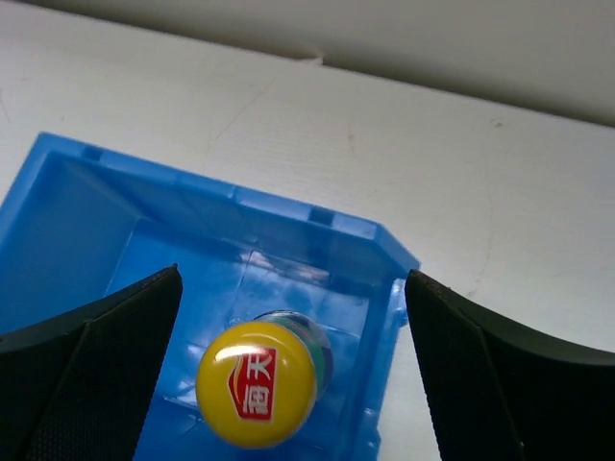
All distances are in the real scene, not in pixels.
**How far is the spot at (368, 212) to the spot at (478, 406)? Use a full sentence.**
A straight line from the spot at (368, 212) to the spot at (478, 406) would be 23.7 cm long.

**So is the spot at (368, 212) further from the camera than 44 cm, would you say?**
no

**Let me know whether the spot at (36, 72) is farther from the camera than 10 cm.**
yes

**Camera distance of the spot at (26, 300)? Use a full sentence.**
The spot at (26, 300) appears at a camera distance of 22.1 cm.

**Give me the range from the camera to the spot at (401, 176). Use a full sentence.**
As far as I can tell, the spot at (401, 176) is 32.4 cm from the camera.

